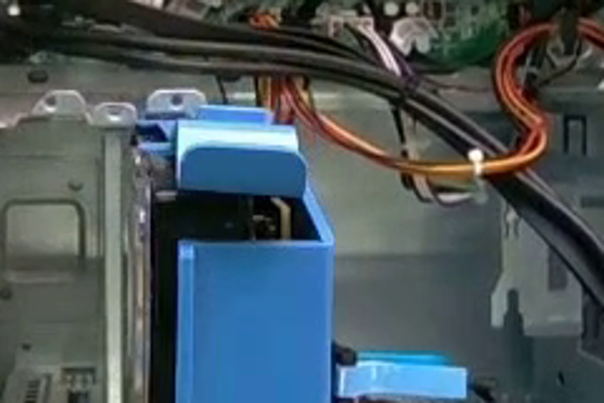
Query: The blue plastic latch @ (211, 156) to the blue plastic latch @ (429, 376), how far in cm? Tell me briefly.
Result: roughly 17.3 cm
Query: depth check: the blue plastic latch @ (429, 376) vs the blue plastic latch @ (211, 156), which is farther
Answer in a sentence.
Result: The blue plastic latch @ (429, 376) is the more distant one.
